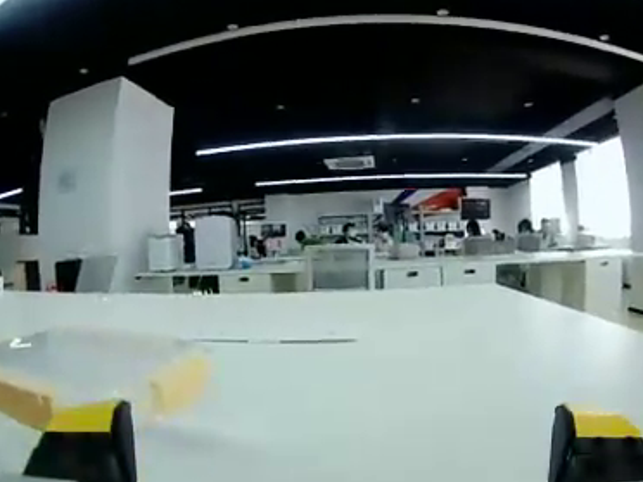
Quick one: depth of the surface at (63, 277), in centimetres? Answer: 246.9 cm.
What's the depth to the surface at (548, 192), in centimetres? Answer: 506.8 cm.
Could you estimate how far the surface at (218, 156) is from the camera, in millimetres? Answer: 5246 mm.
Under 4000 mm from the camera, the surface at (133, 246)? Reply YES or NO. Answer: YES.
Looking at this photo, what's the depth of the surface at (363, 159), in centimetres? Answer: 514.5 cm.
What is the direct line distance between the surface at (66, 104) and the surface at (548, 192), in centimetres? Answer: 669.8 cm.
